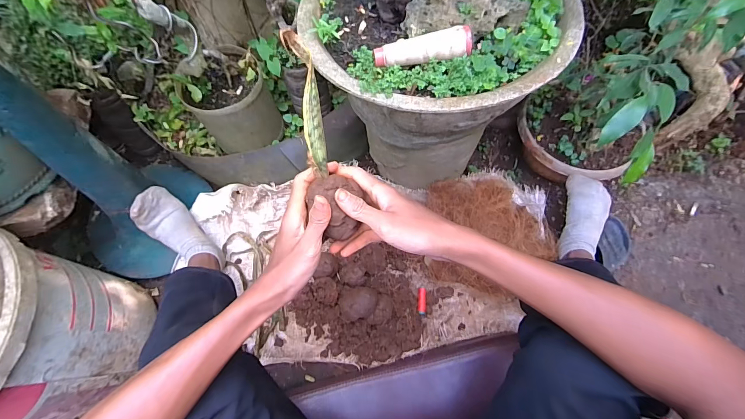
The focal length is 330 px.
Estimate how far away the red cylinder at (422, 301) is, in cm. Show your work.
Edges: (421, 287), (421, 315)
True size: about 6.0 cm
Size in the image = 315 - 287 = 28 px
Distance = focal length * true size / size in the image = 330 * 6.0 / 28 = 70.7 cm
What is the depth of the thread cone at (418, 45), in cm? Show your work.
Edges: (374, 60), (472, 38)
True size: about 12.4 cm
Size in the image = sqrt((472 - 374)^2 + (60 - 38)^2) = 100 px
Distance = focal length * true size / size in the image = 330 * 12.4 / 100 = 40.9 cm
